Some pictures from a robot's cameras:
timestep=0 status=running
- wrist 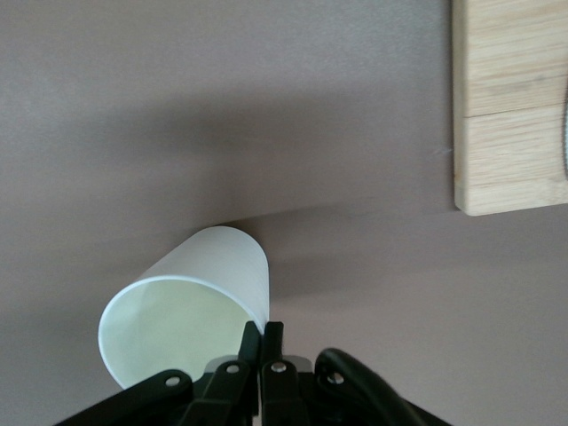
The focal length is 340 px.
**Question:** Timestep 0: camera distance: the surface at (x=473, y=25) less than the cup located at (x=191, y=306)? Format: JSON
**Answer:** {"result": true}

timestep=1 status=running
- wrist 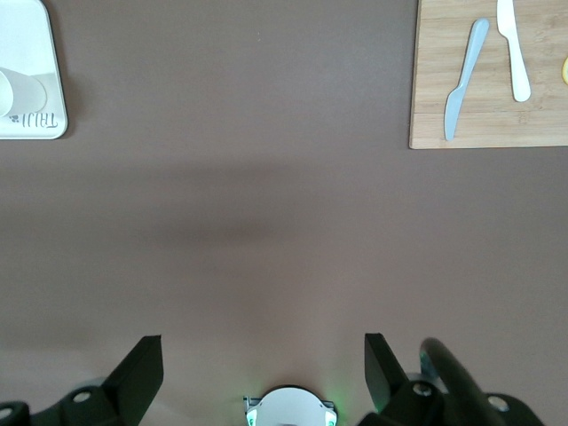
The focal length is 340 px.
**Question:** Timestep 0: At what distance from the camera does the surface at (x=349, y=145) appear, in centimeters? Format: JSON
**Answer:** {"result_cm": 19.1}

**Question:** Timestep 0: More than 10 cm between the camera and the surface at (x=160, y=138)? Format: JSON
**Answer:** {"result": true}

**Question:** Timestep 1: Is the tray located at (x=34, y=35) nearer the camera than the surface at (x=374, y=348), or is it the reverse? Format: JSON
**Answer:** {"result": "surface at (x=374, y=348)"}

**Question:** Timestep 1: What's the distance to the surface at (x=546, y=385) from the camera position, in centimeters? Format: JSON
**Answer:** {"result_cm": 66.6}

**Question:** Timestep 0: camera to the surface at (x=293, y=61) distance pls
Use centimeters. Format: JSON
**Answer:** {"result_cm": 17.7}

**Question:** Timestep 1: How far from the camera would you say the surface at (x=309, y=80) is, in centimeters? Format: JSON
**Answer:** {"result_cm": 53.8}

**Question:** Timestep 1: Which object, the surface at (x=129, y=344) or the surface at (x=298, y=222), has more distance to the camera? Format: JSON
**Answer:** {"result": "surface at (x=129, y=344)"}

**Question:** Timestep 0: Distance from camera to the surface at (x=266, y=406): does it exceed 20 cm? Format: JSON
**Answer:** {"result": false}

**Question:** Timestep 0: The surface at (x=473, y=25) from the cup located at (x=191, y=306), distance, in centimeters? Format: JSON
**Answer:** {"result_cm": 20.7}

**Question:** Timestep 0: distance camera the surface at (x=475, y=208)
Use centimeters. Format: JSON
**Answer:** {"result_cm": 19.0}

